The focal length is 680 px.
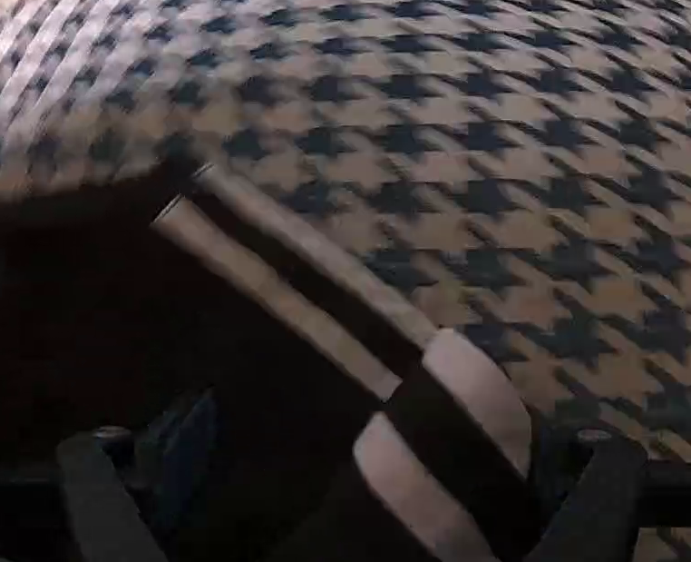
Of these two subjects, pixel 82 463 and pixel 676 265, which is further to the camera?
pixel 676 265

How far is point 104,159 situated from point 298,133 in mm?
66

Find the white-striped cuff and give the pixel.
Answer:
(429, 410)

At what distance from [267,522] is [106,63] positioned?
0.624 ft

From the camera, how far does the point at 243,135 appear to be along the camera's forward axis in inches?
8.18

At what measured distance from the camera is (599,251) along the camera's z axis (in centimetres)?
17.0

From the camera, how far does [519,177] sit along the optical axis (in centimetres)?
18.6

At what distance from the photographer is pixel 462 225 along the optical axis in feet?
0.592

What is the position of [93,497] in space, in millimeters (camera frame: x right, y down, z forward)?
(-30, 27, 75)

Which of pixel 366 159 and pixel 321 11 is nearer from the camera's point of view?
pixel 366 159

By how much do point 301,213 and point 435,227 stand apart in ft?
0.124

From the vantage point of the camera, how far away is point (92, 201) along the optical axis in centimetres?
19.6

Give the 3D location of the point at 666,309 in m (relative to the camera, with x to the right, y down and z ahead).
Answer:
(0.081, 0.008, 0.158)

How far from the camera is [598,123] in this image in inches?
7.52

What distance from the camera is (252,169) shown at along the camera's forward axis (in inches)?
7.87

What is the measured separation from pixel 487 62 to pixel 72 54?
0.543 ft

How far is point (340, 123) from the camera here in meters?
0.205

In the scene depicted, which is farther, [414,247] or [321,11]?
[321,11]
